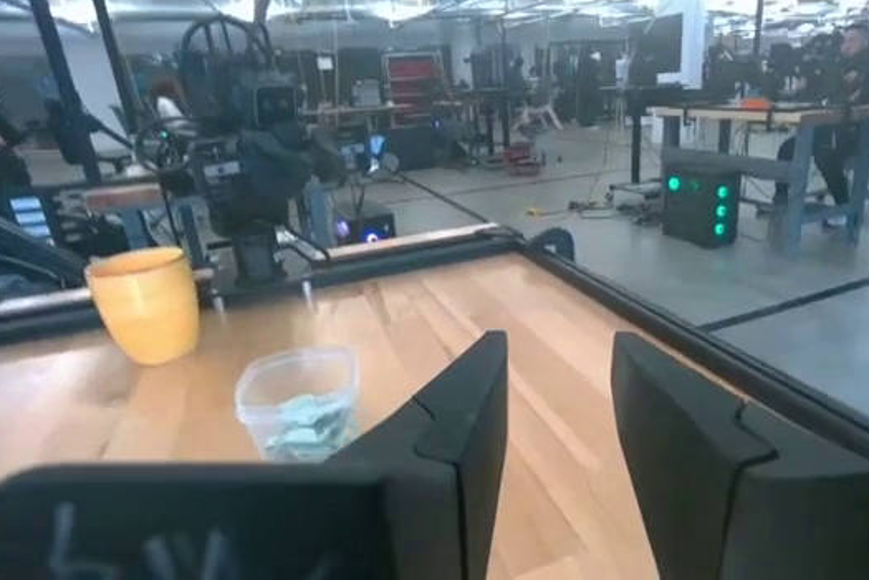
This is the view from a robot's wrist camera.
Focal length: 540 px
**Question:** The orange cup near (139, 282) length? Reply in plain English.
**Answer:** I make the orange cup near (139, 282) about 11.9cm.

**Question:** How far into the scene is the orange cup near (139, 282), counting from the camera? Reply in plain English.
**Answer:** I'd say 50.2cm.

